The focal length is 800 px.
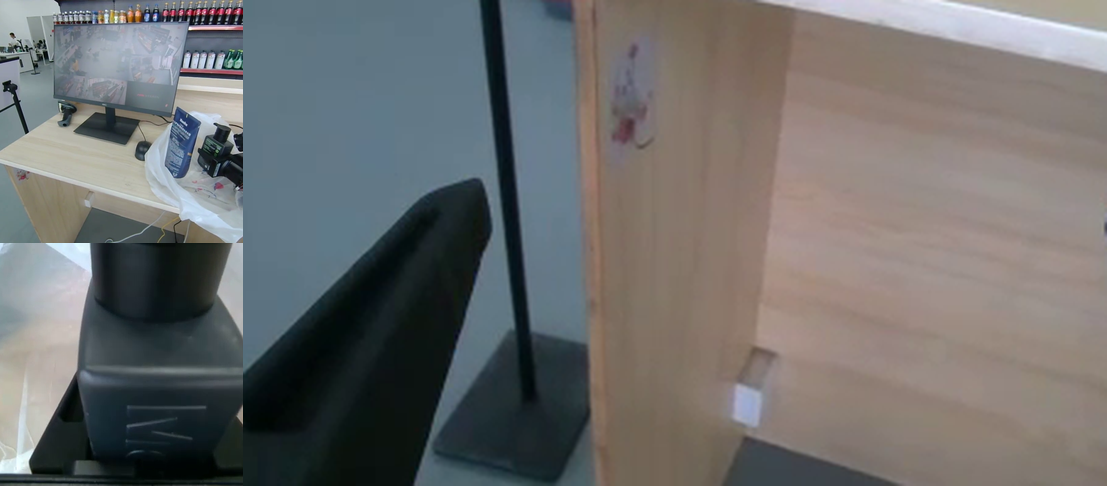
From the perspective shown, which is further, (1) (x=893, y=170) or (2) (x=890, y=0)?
(1) (x=893, y=170)

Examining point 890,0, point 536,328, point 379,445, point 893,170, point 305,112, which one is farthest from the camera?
point 305,112

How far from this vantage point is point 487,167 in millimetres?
1895

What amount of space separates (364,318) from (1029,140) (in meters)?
0.893

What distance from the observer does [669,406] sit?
2.825ft

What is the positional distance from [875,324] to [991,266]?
18.7 centimetres

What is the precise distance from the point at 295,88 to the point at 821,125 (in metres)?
1.680

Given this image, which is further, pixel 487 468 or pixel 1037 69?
pixel 487 468

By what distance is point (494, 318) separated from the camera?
1.516 m

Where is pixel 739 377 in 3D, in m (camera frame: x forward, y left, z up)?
(1.150, -0.095, -0.198)

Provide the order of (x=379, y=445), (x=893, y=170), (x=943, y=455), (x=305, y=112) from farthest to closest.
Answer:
(x=305, y=112) → (x=943, y=455) → (x=893, y=170) → (x=379, y=445)

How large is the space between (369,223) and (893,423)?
1.186 meters

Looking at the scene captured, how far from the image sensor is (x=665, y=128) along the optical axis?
62.6 cm

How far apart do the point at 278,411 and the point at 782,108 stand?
910 mm

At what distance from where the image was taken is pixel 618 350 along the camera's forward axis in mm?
667

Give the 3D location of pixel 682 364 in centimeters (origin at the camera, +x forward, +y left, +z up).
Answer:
(85.7, -1.0, -13.3)

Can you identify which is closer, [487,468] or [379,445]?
[379,445]

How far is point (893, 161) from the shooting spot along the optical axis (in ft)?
3.107

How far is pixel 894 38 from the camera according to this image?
862mm

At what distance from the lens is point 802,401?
1235 millimetres

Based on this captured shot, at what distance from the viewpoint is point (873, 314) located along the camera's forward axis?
108.6 cm

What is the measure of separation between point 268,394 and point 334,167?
1975mm

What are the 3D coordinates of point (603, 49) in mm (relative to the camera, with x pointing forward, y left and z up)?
(497, 43, 119)
